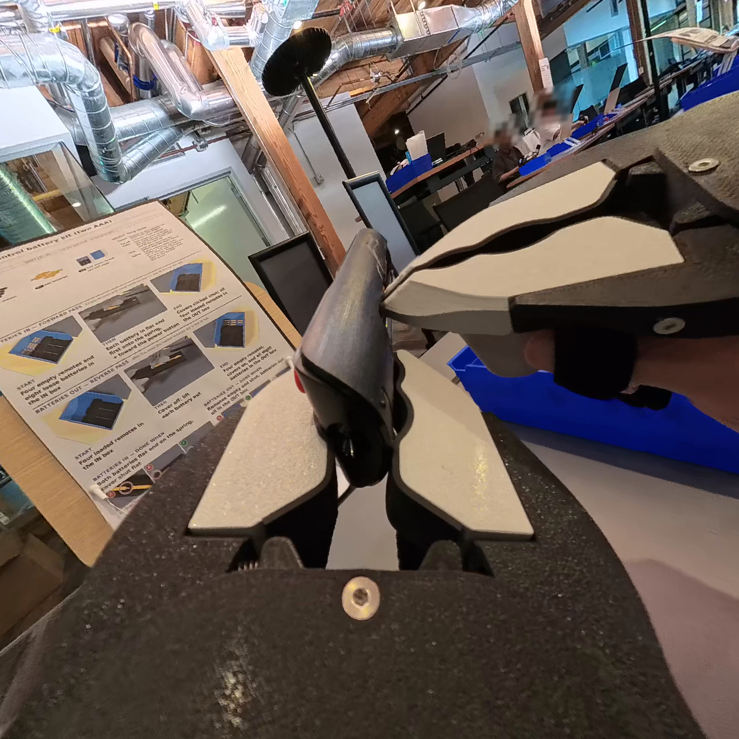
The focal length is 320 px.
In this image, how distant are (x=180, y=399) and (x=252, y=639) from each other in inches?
16.16

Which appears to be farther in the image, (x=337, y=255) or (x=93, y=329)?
(x=337, y=255)

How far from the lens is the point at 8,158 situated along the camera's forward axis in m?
1.91

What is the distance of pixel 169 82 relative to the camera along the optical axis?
2459 millimetres

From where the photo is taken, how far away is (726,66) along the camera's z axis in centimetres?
145.4

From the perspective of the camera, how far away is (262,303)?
463 mm

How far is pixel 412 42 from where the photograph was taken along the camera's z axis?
151.44 inches

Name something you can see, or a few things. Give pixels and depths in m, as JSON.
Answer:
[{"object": "table", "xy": [602, 504], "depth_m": 0.295}, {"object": "remote", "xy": [347, 343], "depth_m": 0.083}, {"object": "blue bin", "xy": [582, 422], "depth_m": 0.343}, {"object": "instruction poster", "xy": [107, 343], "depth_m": 0.383}]

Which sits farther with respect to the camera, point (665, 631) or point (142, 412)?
point (142, 412)

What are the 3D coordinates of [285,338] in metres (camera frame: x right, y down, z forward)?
(-0.120, -0.044, 0.461)

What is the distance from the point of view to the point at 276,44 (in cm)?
269.9

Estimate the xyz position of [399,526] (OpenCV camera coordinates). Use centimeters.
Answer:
(0.7, 3.7, 7.5)

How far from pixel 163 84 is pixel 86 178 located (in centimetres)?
100.8

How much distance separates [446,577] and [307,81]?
2280mm

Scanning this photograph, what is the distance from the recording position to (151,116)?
2691mm

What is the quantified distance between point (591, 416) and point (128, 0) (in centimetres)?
323.7

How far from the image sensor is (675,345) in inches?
3.93
